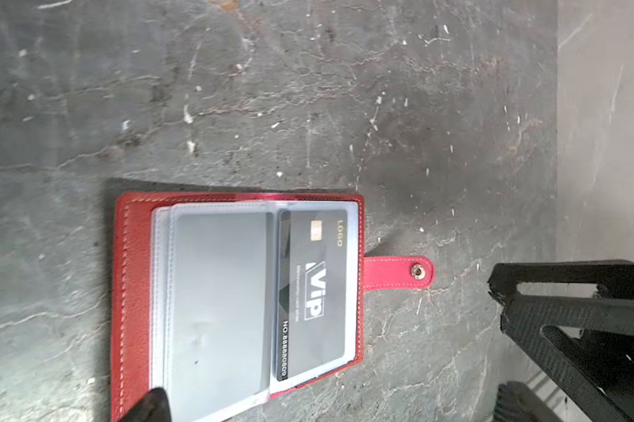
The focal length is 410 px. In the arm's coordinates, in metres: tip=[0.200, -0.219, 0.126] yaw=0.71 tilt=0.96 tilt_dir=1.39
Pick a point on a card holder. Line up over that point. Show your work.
Card holder: at (131, 300)
Going straight down, the gripper lands at: (128, 327)
Gap right in the picture ≈ 0.001 m
Gap up in the picture ≈ 0.009 m
Picture right, in the arm's axes = (cos(yaw), sin(yaw)) = (cos(0.71), sin(0.71)) = (0.758, 0.652)
Picture up, in the arm's axes = (-sin(yaw), cos(yaw)) = (-0.652, 0.758)
Move = gap right * picture right + gap up * picture up = 0.001 * (0.758, 0.652) + 0.009 * (-0.652, 0.758) = (-0.005, 0.007) m
Target = tip + move = (0.200, -0.219) + (-0.005, 0.007) = (0.195, -0.212) m
Distance to move = sqrt((-0.005)^2 + 0.007^2) = 0.009 m
Already lined up (within 0.02 m)? 0.009 < 0.02, so yes
